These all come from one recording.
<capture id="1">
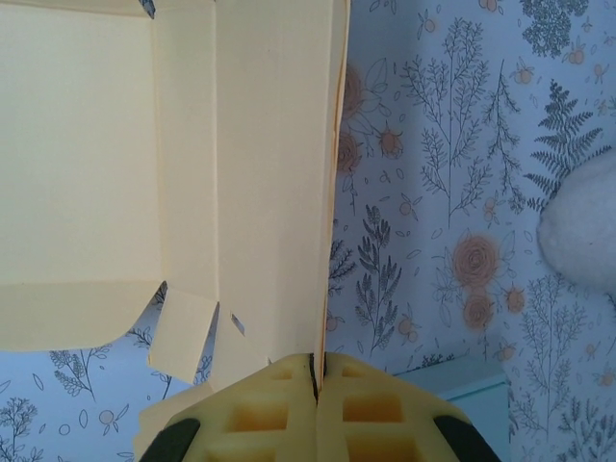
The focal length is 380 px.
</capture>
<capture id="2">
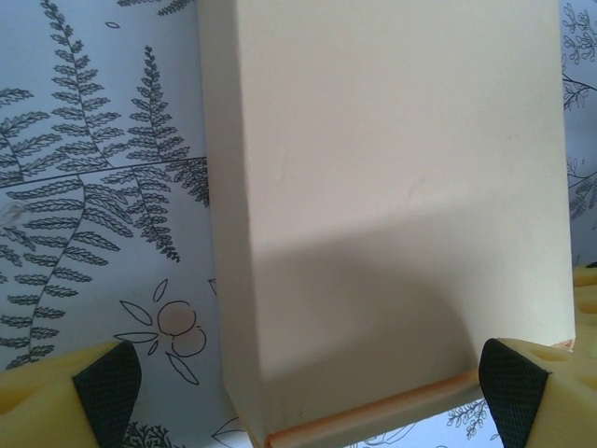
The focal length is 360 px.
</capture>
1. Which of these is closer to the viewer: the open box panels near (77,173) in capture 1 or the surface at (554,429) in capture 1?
The open box panels near (77,173) in capture 1.
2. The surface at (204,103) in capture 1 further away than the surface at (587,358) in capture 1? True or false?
False.
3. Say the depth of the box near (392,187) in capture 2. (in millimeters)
Approximately 87 millimeters.
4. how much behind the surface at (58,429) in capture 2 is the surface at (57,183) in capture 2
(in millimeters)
Approximately 28 millimeters.
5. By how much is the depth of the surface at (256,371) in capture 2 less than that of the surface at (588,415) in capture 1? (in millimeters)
280 millimeters.
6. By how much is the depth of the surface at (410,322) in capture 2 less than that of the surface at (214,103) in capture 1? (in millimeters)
81 millimeters.
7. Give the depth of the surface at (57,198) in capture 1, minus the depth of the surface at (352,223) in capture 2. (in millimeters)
114 millimeters.
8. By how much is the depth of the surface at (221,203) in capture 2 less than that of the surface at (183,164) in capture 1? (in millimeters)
99 millimeters.
